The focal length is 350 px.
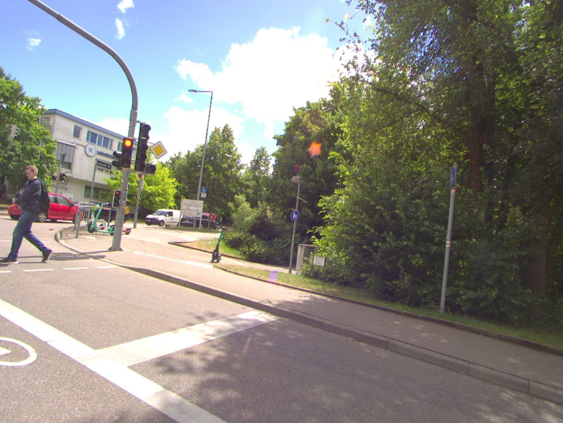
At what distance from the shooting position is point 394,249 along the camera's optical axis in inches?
309

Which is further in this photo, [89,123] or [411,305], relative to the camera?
[89,123]

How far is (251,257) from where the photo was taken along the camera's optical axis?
19074mm

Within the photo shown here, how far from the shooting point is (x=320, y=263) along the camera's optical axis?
12.7 m

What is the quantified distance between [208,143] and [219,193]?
4.40 meters

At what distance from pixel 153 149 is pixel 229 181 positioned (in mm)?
17419

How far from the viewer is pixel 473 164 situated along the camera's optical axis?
30.4ft

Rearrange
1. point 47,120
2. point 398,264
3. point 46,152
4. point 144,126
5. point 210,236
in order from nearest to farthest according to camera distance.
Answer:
point 398,264 → point 144,126 → point 210,236 → point 46,152 → point 47,120

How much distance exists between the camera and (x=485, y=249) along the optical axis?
23.6 ft

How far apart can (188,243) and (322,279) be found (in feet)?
26.8

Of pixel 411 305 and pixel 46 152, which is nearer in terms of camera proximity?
pixel 411 305

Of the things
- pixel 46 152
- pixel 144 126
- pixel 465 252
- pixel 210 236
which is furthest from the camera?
pixel 46 152

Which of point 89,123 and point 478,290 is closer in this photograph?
point 478,290

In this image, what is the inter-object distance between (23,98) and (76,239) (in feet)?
86.4

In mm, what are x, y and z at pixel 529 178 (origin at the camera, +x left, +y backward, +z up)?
(-5215, -7334, 658)

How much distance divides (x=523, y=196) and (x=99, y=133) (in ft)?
152

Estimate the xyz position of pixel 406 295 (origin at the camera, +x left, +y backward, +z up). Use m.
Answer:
(-2.92, -8.06, -1.88)

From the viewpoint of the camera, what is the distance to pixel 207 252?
1730 centimetres

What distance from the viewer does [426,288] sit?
8.02 m

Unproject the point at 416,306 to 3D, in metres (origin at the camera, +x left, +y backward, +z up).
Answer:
(-3.19, -8.15, -2.15)

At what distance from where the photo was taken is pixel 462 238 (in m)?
7.78

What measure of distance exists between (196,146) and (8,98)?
16419mm

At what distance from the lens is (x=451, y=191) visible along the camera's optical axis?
316 inches
